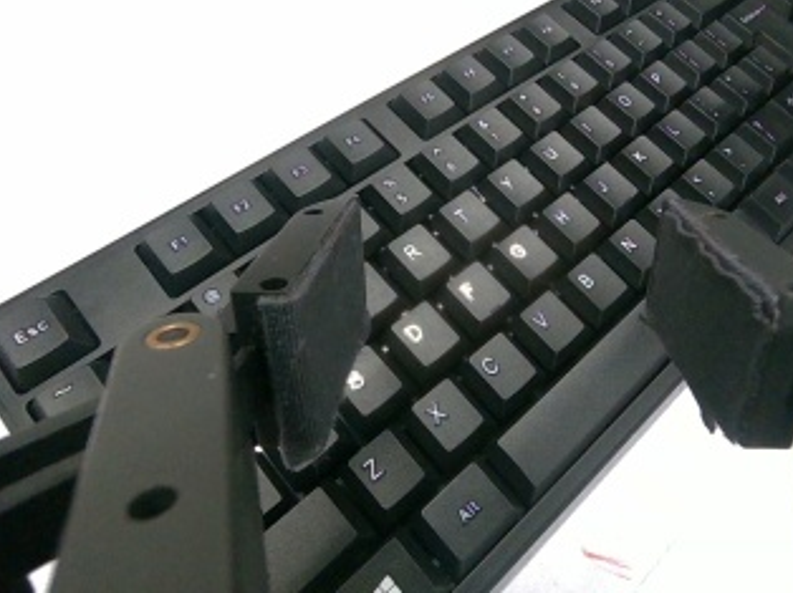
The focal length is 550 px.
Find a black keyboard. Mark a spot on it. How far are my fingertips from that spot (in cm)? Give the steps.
Where the fingertips would meet: at (496, 266), depth ≈ 10.8 cm
Black keyboard: at (715, 94), depth ≈ 19.4 cm
Forward = object depth - fingertip depth = 19.4 - 10.8 = 8.6 cm
Right of the fingertips ≈ 8.2 cm
Down from the fingertips ≈ -6.5 cm
Total distance = √(forward² + right² + down²) = √(8.6² + 8.2² + (-6.5)²) = 13.5 cm
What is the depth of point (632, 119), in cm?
18.2
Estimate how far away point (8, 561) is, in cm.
6.2
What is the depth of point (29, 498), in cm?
6.1
